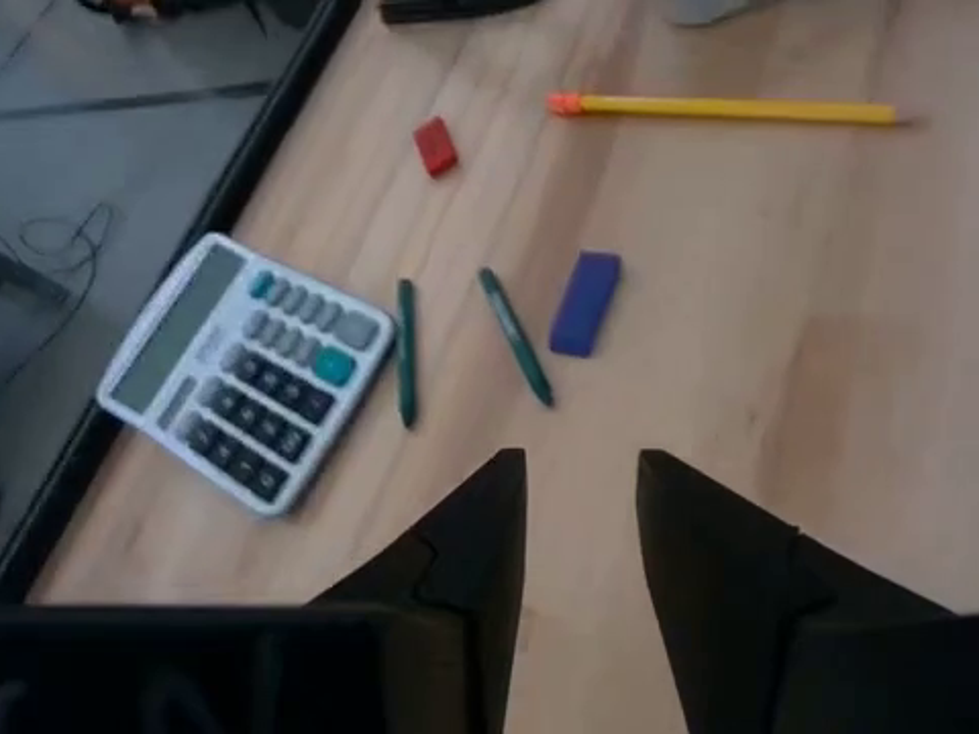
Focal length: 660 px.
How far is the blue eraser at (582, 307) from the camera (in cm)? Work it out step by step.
Actual span ≈ 5.0 cm
Endpoints: (566, 354), (602, 254)
Span in pixels = √((602 − 566)² + (354 − 254)²) = 106 px
Depth = focal length × actual span / span in pixels = 660 × 5.0 / 106 = 31.1 cm
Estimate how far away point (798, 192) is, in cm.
28.2
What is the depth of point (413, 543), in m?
0.07
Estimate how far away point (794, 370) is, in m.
0.25
